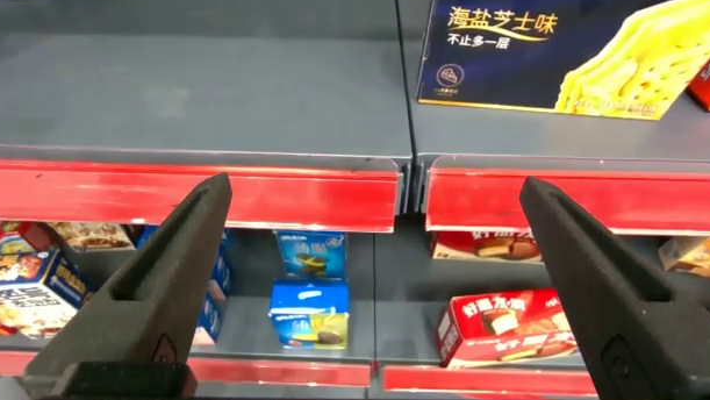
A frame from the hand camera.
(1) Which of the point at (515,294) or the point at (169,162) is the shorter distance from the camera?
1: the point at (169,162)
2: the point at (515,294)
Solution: 1
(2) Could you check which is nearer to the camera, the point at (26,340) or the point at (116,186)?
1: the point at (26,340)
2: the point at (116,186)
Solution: 2
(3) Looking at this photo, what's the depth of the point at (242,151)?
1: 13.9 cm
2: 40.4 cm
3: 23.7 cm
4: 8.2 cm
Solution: 3
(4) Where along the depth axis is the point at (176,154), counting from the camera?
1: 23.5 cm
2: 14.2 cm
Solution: 1
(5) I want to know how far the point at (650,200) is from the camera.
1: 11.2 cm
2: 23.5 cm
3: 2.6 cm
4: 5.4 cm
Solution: 2
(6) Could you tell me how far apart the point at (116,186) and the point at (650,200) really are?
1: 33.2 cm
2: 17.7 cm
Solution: 1
